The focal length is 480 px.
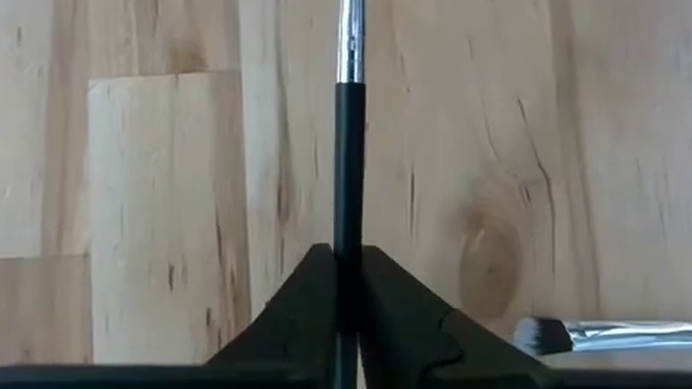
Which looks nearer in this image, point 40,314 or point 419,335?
point 419,335

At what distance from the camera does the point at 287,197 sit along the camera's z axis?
0.428 feet

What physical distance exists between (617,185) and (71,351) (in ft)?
0.52

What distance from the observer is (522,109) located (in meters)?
0.14

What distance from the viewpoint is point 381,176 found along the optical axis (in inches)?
5.21

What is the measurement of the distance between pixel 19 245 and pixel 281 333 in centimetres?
10.2

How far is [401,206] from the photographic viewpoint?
0.13 meters

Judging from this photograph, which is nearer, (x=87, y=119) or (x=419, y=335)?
(x=419, y=335)

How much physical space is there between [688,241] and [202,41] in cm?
14.5

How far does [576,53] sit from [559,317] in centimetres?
7.3

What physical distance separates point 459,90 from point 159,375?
0.389 feet

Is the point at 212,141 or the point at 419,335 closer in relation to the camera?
the point at 419,335

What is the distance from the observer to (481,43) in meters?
0.14

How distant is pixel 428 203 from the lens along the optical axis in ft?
0.43

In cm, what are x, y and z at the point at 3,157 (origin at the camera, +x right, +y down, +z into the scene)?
(-9.7, -1.0, 12.6)

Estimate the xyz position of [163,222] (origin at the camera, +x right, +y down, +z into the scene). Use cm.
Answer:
(-5.0, 0.8, 12.8)

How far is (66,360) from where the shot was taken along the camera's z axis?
4.90 inches

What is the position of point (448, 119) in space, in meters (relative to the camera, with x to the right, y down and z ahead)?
(0.028, -0.021, 0.134)

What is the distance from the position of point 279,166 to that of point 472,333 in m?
0.08

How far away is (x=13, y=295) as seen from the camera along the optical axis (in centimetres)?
12.5

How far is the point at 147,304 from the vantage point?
0.416 feet
